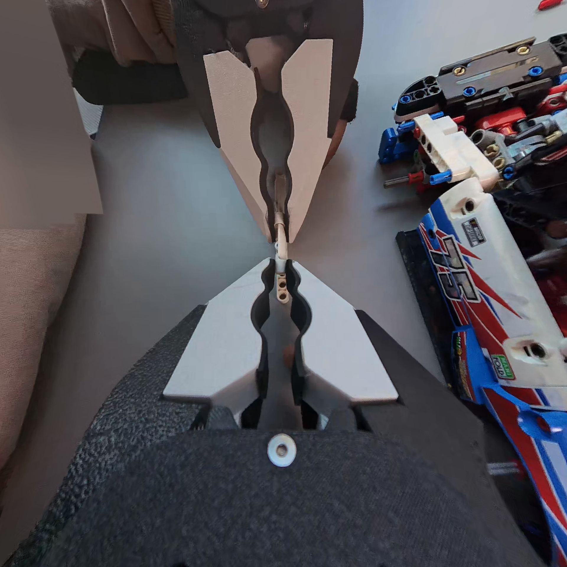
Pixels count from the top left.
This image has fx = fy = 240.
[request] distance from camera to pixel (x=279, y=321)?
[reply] ~160 millimeters
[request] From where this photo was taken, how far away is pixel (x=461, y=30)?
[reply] ~188 millimeters
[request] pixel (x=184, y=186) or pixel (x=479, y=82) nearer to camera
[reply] pixel (x=479, y=82)
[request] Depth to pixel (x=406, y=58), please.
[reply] ~193 millimeters
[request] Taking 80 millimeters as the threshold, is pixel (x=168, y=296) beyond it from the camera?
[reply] yep
